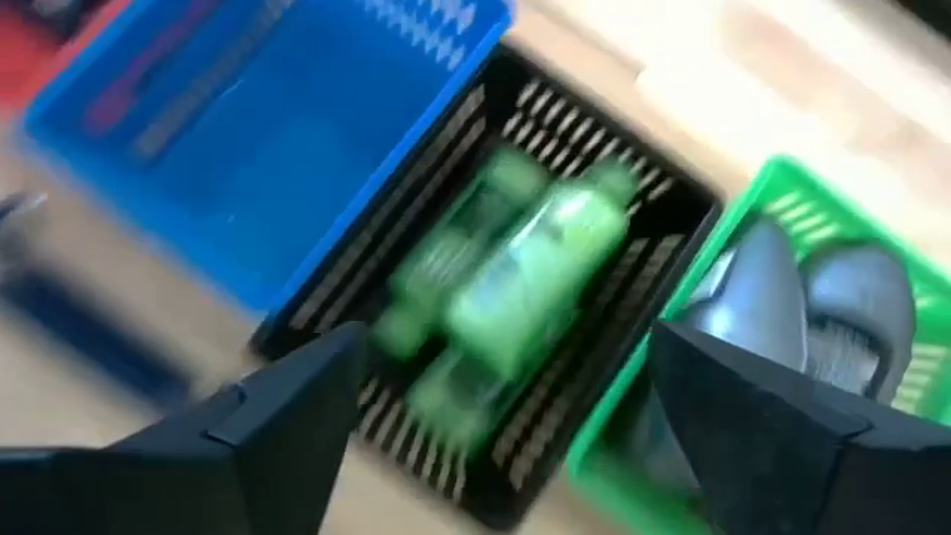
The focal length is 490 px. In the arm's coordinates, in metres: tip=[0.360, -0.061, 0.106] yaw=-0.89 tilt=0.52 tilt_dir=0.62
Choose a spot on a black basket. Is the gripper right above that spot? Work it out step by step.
Black basket: at (491, 342)
Spot straight below the gripper: (493, 348)
Error right in the picture ~ -0.001 m
Error up in the picture ~ 0.002 m
Picture right, in the arm's axes = (cos(yaw), sin(yaw)) = (cos(-0.89), sin(-0.89)) = (0.629, -0.777)
Picture up, in the arm's axes = (-sin(yaw), cos(yaw)) = (0.777, 0.629)
Move = error right * picture right + error up * picture up = -0.001 * (0.629, -0.777) + 0.002 * (0.777, 0.629) = (0.001, 0.002) m
Goal = tip + move = (0.360, -0.061) + (0.001, 0.002) = (0.361, -0.059) m
Length of the move = sqrt(0.001**2 + 0.002**2) = 0.002 m
Lined up (within 0.02 m)? 0.002 < 0.02, so yes
